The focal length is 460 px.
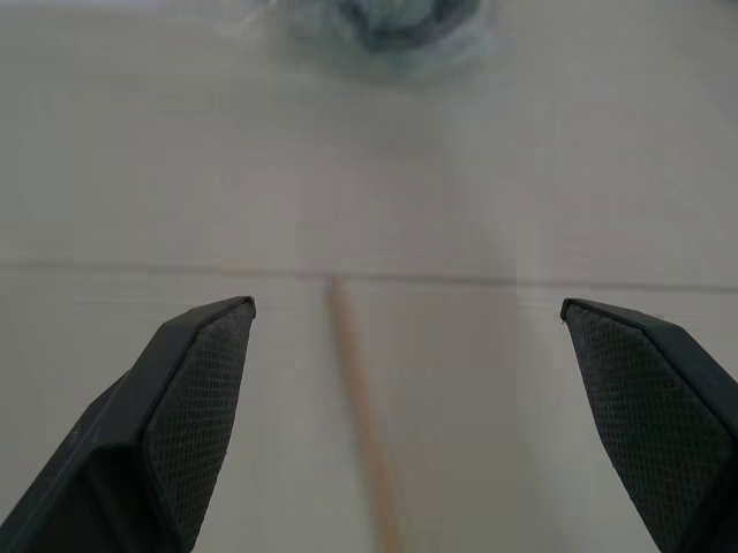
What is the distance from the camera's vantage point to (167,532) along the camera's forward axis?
63mm

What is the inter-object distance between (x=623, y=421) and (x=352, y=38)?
320mm

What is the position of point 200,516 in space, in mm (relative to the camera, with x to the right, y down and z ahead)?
(-26, 37, 71)

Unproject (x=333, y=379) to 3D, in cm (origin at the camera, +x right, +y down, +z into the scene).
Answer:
(-1.7, 4.8, 22.2)

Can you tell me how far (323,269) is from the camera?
26.0 centimetres

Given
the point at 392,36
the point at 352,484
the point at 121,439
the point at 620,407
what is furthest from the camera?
the point at 392,36

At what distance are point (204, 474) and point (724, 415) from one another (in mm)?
75

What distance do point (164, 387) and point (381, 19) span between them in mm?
304

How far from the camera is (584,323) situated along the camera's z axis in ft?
0.313

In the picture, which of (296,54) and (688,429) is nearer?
(688,429)

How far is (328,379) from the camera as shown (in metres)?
0.222

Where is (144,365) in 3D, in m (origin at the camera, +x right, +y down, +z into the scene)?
(-0.033, 0.012, 0.067)

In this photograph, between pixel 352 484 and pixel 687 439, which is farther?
pixel 352 484

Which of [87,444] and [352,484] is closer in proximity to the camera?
[87,444]

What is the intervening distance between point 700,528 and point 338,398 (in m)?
0.168

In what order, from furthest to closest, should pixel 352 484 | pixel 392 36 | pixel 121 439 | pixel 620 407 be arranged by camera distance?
pixel 392 36 > pixel 352 484 > pixel 620 407 > pixel 121 439

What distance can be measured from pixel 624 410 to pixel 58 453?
0.087 meters

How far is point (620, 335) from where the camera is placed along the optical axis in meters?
0.080

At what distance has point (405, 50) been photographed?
312 millimetres

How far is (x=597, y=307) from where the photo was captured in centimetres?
9.1

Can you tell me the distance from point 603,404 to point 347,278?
0.595 ft

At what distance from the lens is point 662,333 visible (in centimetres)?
7.4

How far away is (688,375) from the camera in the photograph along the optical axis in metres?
0.065
